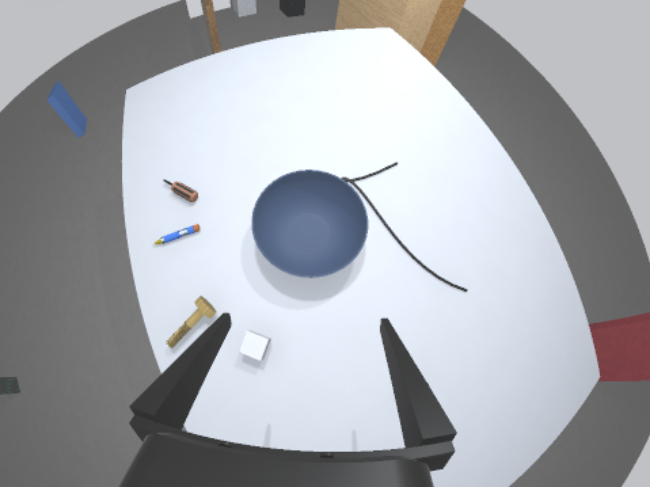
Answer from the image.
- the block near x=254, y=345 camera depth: 0.372 m.
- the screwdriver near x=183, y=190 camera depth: 0.455 m.
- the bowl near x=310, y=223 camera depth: 0.476 m.
